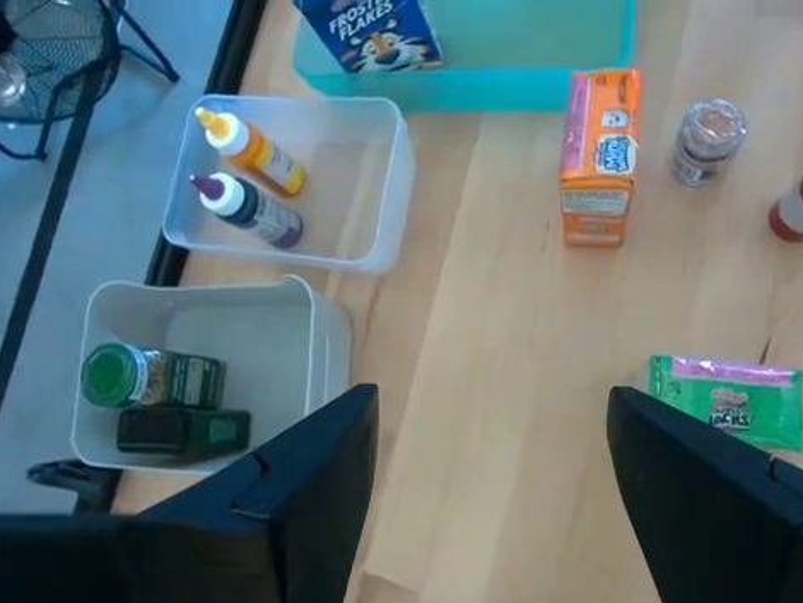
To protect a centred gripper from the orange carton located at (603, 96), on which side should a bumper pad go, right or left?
right
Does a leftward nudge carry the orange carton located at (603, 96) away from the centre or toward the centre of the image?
toward the centre
